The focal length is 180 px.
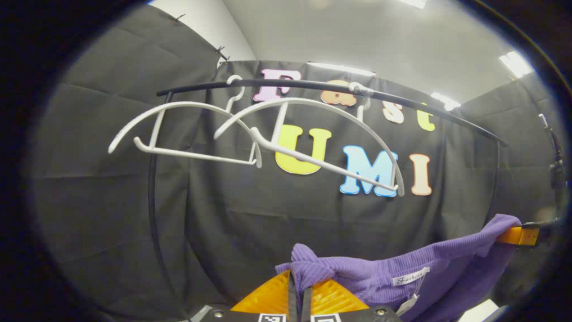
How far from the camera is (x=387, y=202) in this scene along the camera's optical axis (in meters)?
0.804

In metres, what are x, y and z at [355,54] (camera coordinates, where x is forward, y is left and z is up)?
(2.133, -1.013, 1.885)

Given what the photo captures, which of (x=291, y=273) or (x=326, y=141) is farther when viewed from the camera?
(x=326, y=141)

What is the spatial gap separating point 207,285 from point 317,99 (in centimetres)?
157.6

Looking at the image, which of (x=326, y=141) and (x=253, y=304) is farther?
(x=326, y=141)

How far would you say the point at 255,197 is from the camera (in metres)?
0.905

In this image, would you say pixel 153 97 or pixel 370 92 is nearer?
pixel 370 92

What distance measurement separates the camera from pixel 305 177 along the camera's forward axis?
0.901 metres

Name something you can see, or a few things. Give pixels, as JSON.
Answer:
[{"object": "bare hanger", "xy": [323, 142]}]

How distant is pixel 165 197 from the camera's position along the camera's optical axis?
2.485 feet

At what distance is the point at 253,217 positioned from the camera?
887mm

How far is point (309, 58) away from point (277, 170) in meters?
2.577

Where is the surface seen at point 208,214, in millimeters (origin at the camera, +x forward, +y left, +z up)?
(899, 440, -330)

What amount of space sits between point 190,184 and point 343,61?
2871mm

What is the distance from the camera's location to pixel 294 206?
0.875 metres

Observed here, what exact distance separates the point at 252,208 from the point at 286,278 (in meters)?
0.833

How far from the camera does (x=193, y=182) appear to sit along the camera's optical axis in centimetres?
90.9

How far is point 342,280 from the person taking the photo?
0.407 feet
